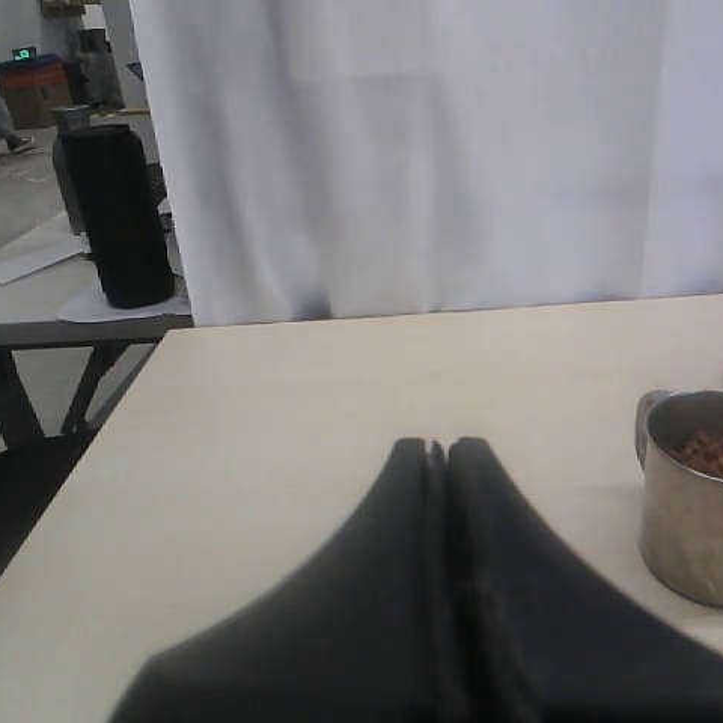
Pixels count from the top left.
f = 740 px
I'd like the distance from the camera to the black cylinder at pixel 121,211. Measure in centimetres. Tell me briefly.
Along the camera's viewing axis, the black cylinder at pixel 121,211 is 74.4 centimetres out.

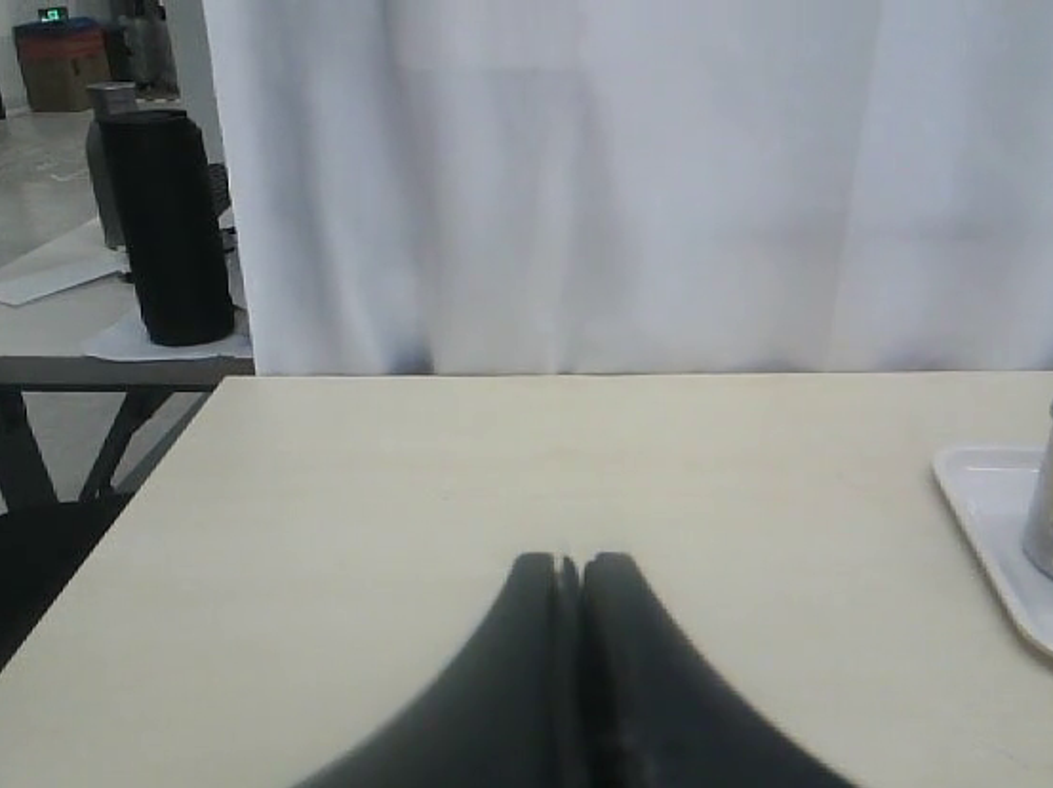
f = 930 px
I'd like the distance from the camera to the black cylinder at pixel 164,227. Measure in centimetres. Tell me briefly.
Along the camera's viewing axis, the black cylinder at pixel 164,227 is 73.5 centimetres out.

